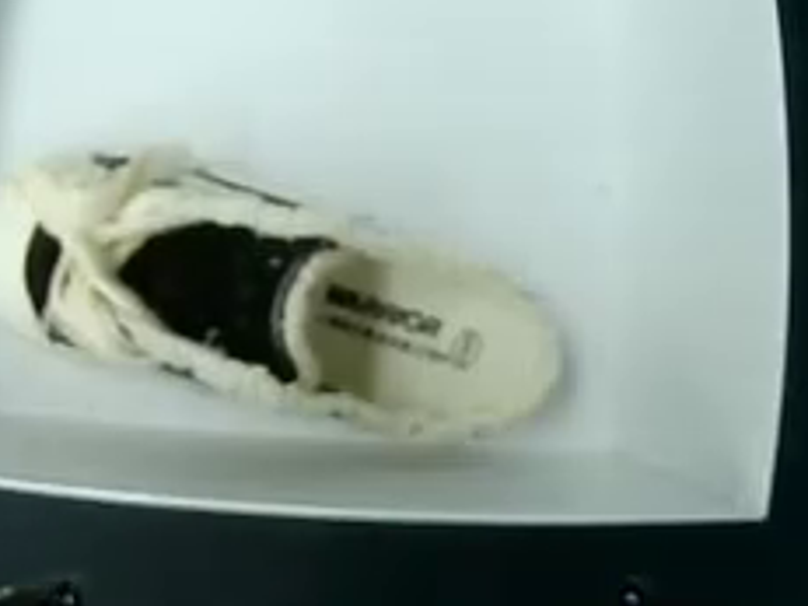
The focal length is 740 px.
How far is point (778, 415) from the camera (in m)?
0.206
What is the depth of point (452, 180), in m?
0.343
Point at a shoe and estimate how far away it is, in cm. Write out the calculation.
Pixel: (159, 264)
Endpoints: (234, 398), (291, 203)
Size in pixels = √((291 − 234)² + (398 − 203)²) = 203 px
True size ≈ 7.8 cm
Distance = focal length × true size ÷ size in pixels = 740 × 7.8 ÷ 203 = 28.4 cm
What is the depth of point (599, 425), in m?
0.345
